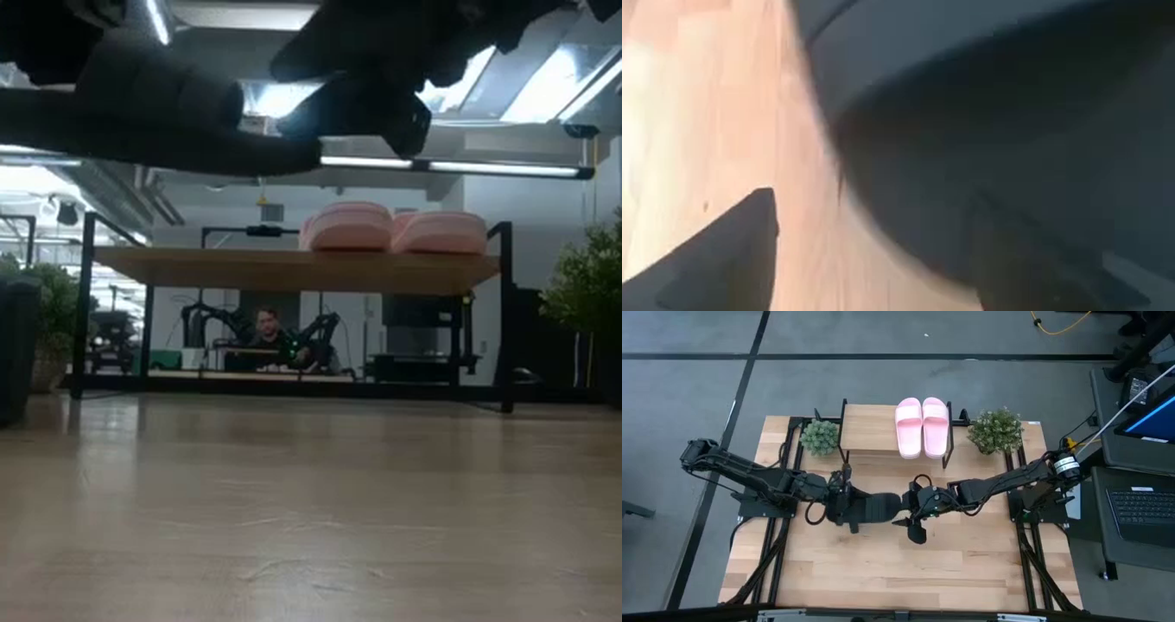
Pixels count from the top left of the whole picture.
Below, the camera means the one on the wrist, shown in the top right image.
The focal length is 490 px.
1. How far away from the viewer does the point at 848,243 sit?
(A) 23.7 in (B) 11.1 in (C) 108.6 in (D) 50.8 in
(B) 11.1 in
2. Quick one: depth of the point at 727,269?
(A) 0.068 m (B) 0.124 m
(A) 0.068 m
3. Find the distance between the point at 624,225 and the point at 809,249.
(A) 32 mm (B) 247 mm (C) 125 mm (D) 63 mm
(C) 125 mm
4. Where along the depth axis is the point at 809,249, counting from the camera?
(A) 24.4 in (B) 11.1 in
(B) 11.1 in
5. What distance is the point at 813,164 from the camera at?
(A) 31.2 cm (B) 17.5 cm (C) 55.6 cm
(A) 31.2 cm
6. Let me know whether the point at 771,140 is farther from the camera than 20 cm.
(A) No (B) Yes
(B) Yes
